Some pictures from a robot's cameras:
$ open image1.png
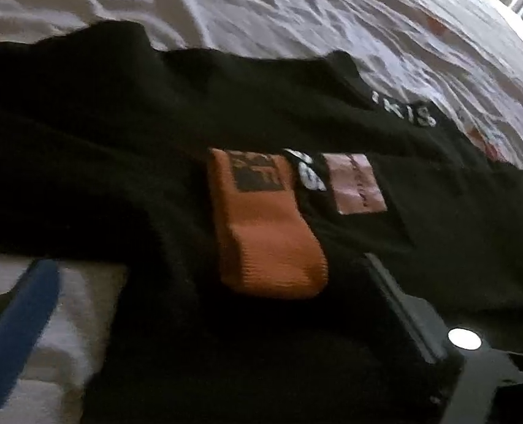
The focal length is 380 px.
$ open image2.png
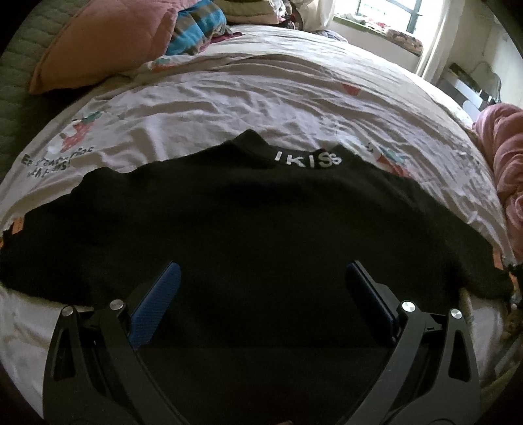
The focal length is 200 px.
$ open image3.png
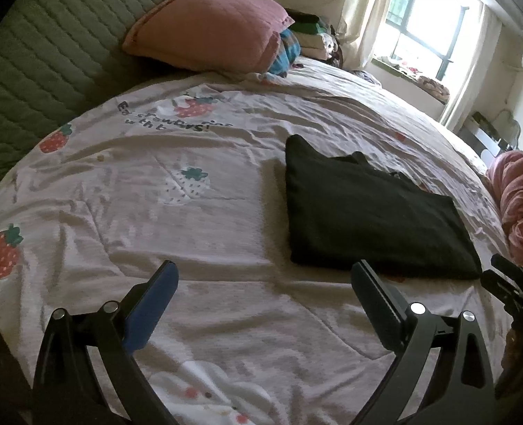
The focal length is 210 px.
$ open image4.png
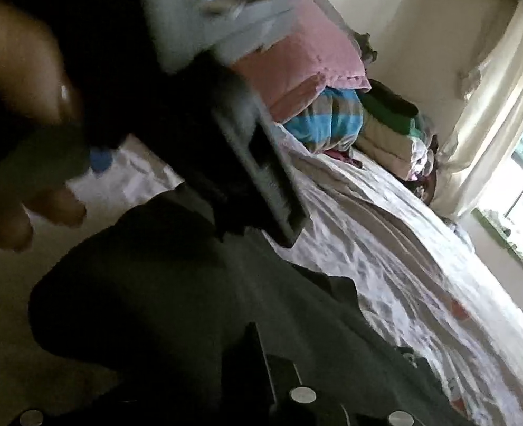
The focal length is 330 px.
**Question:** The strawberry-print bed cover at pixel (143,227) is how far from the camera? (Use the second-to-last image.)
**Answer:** 20.3 cm

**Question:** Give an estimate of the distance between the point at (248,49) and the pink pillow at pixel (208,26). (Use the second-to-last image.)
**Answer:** 13.8 cm

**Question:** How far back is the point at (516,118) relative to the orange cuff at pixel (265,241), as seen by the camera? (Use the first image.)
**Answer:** 29.4 cm

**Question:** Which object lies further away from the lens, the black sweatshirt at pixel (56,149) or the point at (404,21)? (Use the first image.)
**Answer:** The point at (404,21)

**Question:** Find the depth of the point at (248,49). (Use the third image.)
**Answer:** 46.5 cm

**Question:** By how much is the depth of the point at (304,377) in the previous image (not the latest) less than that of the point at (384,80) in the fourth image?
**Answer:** 230.4 cm

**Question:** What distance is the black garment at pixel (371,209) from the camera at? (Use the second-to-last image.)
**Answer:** 26.8 cm

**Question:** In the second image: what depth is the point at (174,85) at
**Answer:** 32.9 cm

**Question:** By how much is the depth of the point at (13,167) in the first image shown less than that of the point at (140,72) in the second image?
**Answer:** 17.7 cm

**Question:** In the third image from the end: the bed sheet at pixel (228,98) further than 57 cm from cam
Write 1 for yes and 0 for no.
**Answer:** 0

